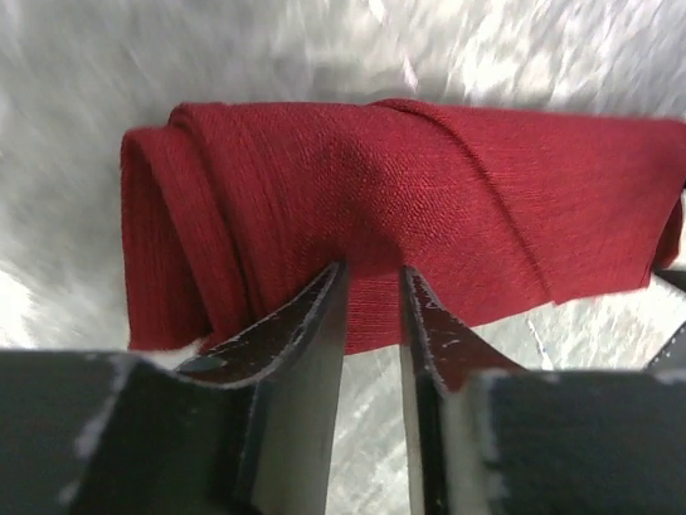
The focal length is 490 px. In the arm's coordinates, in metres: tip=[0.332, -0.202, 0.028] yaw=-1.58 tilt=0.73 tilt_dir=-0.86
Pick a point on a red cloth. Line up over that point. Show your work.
Red cloth: pixel (521, 209)
Spot straight below the gripper: (371, 273)
Gap right in the picture ≈ 0.059 m
Gap up in the picture ≈ 0.010 m
Picture right, in the arm's axes = (cos(yaw), sin(yaw)) = (cos(-1.58), sin(-1.58)) = (-0.009, -1.000)
Picture up, in the arm's axes = (-sin(yaw), cos(yaw)) = (1.000, -0.009)
Move = gap right × picture right + gap up × picture up = 0.059 × (-0.009, -1.000) + 0.010 × (1.000, -0.009) = (0.009, -0.059) m
Target = tip + move = (0.332, -0.202) + (0.009, -0.059) = (0.341, -0.261) m
Length of the move = √(0.009² + (-0.059)²) = 0.060 m
Already lined up (within 0.02 m)? 0.060 ≥ 0.02, so no
